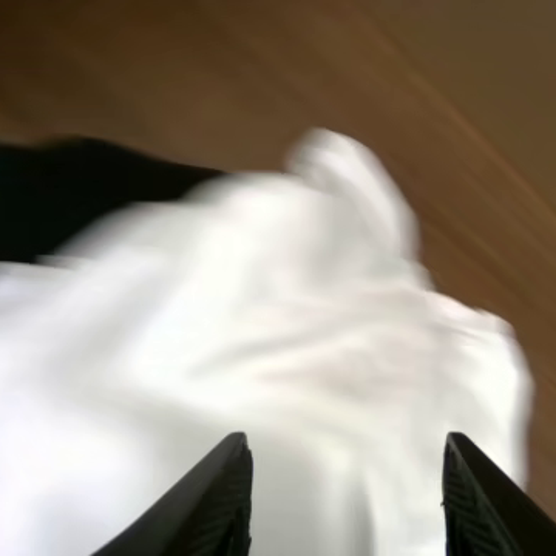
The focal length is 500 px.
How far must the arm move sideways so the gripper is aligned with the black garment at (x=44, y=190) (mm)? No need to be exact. Maybe 172 millimeters left.
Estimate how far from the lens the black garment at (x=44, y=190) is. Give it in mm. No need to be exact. 278 millimeters from the camera.
